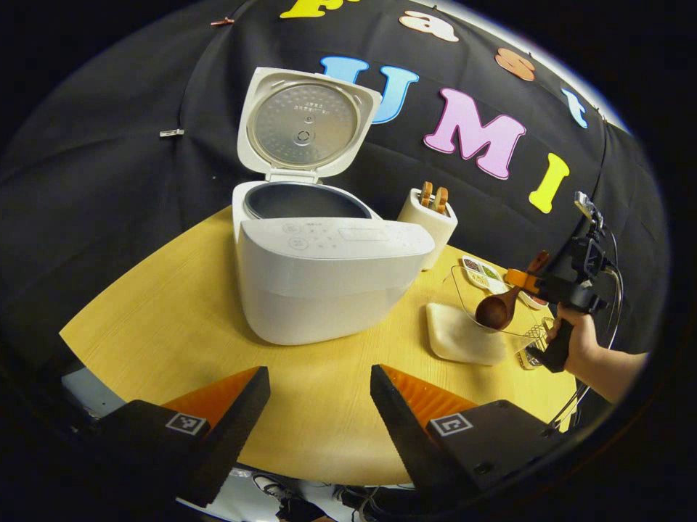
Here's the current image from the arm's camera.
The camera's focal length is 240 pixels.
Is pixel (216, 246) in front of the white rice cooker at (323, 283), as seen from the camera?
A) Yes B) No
B
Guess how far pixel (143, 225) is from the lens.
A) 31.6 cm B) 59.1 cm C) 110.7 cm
B
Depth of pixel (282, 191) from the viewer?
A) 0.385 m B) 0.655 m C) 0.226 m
A
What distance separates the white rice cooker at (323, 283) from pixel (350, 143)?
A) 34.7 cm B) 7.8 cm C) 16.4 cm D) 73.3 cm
A
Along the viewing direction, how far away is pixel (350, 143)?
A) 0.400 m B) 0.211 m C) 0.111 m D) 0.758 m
A
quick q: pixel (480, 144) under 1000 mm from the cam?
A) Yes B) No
A
